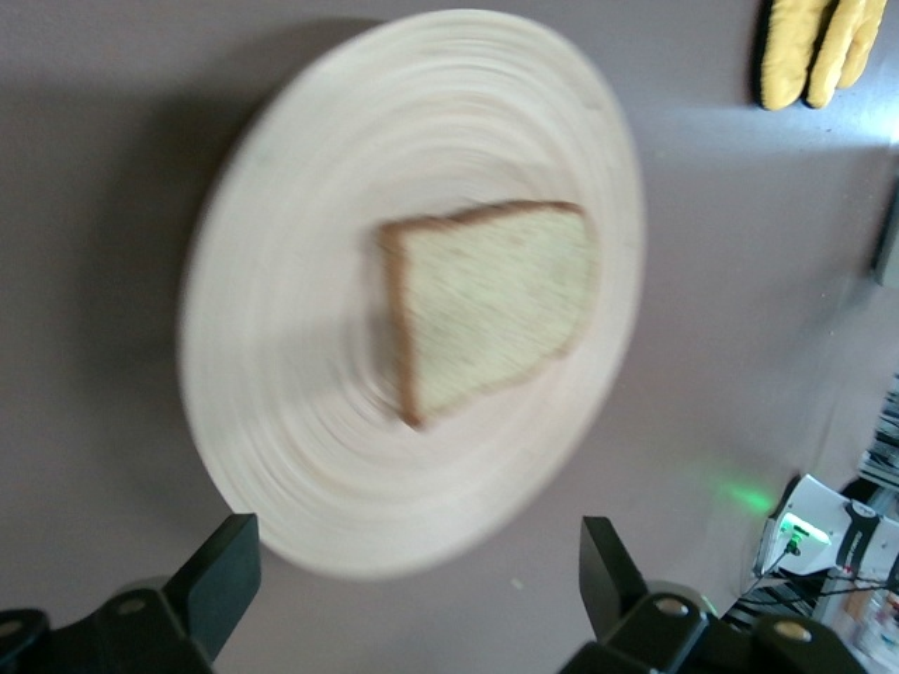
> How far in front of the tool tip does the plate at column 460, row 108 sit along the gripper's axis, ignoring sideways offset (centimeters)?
Roughly 13.5 cm.
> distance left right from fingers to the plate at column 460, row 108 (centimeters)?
Should be 1.3 cm right.
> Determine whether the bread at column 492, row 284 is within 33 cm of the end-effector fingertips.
yes
